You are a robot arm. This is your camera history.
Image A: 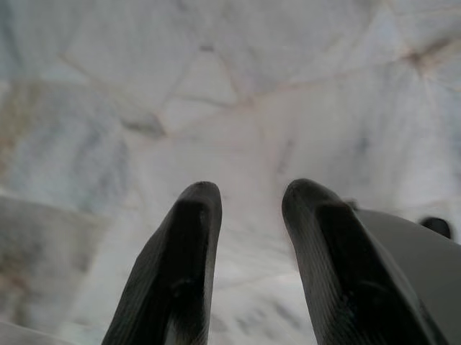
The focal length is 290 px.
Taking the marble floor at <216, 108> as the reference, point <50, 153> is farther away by 119 mm.
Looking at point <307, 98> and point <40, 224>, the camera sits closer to point <307, 98>.
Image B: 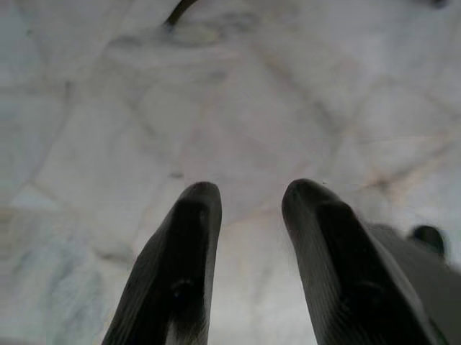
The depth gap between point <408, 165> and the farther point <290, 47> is 149 mm.
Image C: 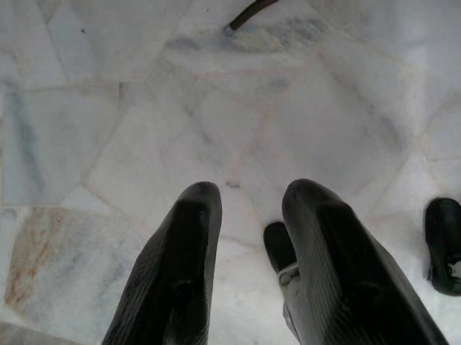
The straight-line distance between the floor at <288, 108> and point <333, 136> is 123 mm.
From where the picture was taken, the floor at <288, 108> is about 683 mm away.
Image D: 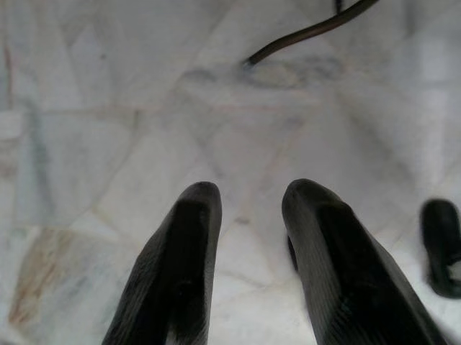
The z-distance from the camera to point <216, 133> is 742 mm.
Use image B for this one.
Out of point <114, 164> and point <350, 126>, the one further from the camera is point <114, 164>.
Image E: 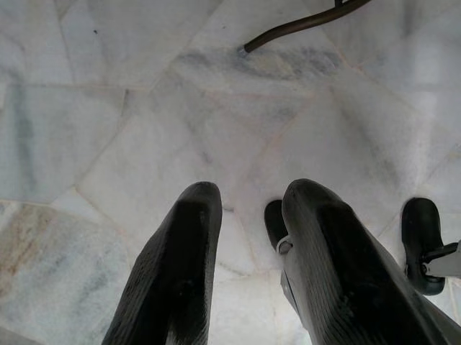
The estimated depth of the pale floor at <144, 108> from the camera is 729 mm.
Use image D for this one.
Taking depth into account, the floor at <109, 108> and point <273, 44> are 488 mm apart.
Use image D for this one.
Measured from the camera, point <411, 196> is 630 mm away.
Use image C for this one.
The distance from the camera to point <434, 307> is 613 mm.
